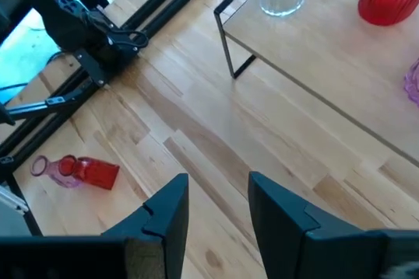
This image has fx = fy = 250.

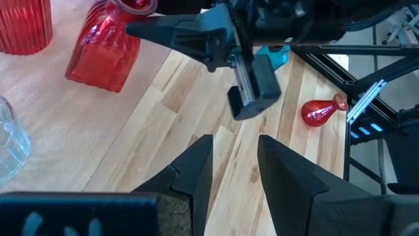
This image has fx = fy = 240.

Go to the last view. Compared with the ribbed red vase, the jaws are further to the right in the image.
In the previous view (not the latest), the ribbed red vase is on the right.
